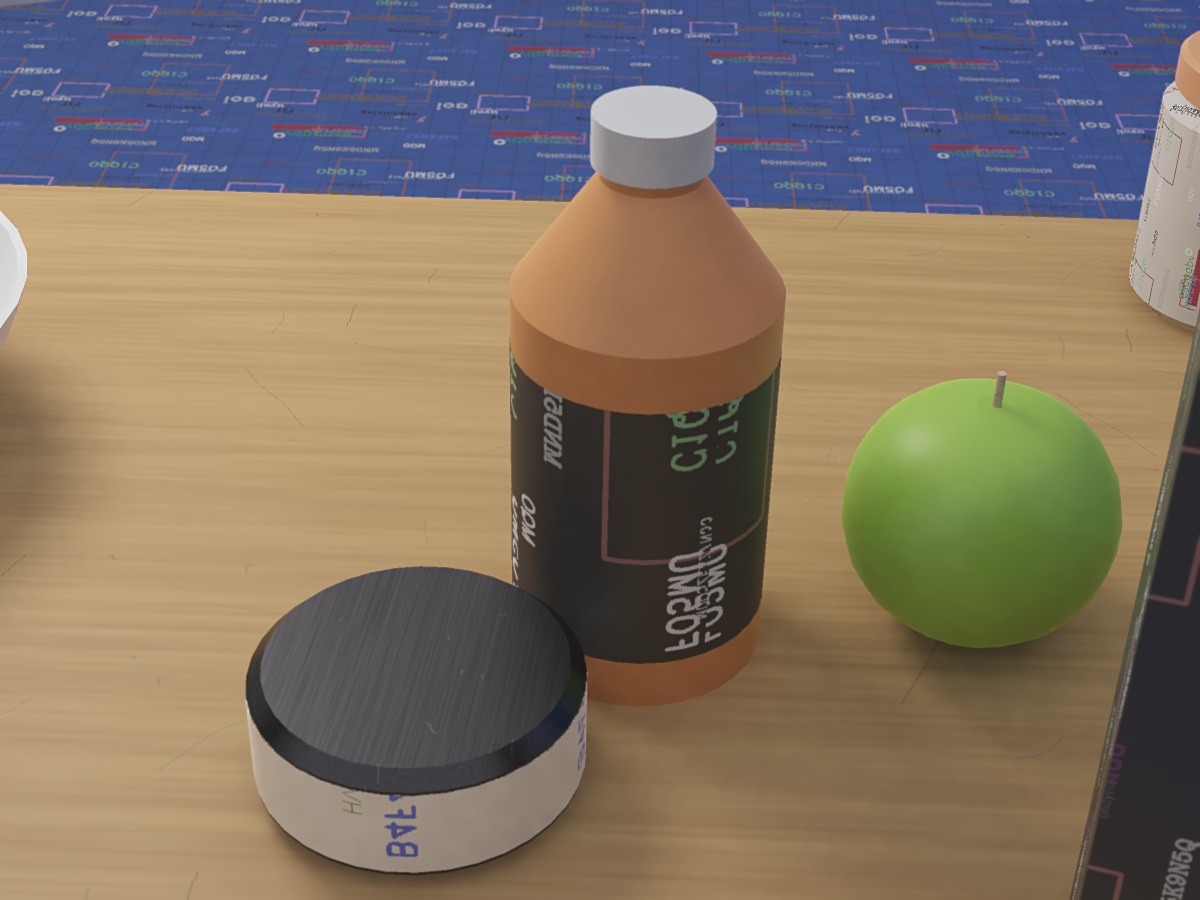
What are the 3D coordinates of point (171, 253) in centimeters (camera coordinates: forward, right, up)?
(72.6, -16.1, 7.4)

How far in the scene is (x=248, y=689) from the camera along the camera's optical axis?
476 millimetres

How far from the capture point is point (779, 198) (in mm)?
2830

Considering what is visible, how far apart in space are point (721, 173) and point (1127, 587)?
2.372 metres

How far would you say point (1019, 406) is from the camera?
51.8cm

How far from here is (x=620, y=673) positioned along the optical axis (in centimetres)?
51.5

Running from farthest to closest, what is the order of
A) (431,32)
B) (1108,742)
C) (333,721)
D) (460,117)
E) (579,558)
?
(431,32) > (460,117) > (579,558) > (333,721) > (1108,742)

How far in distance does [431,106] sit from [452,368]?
2480 mm

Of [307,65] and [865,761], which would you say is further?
[307,65]

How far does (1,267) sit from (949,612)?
12.89 inches

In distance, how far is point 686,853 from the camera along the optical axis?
1.562 ft

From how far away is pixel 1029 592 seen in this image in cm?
50.6

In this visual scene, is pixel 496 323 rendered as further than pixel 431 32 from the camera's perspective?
No

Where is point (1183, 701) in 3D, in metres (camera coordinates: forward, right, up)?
(0.350, 0.106, -0.045)

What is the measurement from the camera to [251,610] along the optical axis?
0.552m

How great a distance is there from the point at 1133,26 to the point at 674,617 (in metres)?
3.150

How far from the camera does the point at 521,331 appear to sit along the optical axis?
478 millimetres
